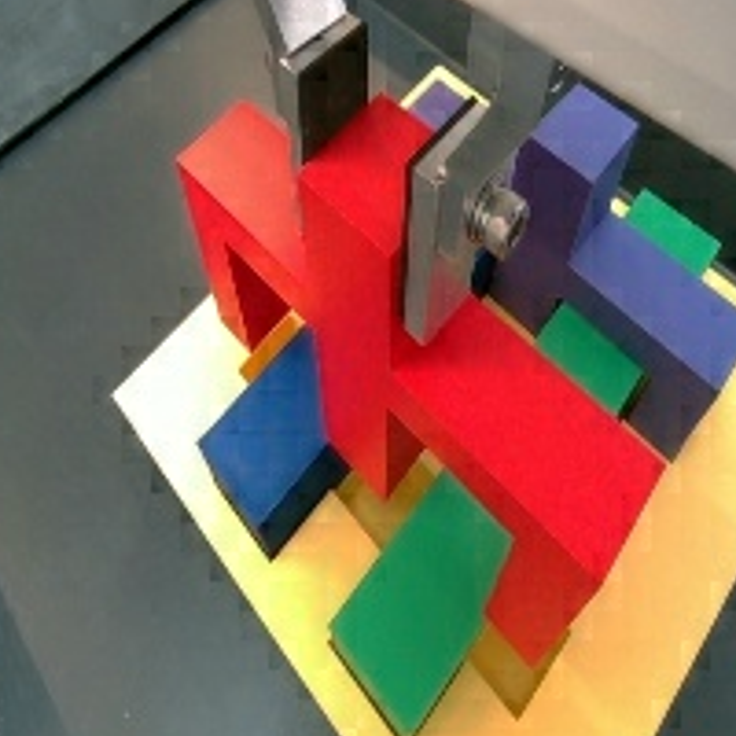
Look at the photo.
Is the board @ (678, 550) more than 40 cm from where the picture was taken?
nope

Is distance camera to the stem @ (358, 292) smaller than 32 cm?
yep

is pixel (461, 708) further away than 13 cm from cam
yep

the depth at pixel (1, 82) in cm?
39.4

What's the camera depth reading for pixel (222, 174) in cm?
18.4

Estimate the camera's range to pixel (425, 535). Answer in cm.
20.2

What's the front-to-back distance from pixel (310, 130) to pixel (97, 322), relative to the camera in cm?
20.6

I'd like the distance from the camera to pixel (97, 373). Answer in cm.
32.7

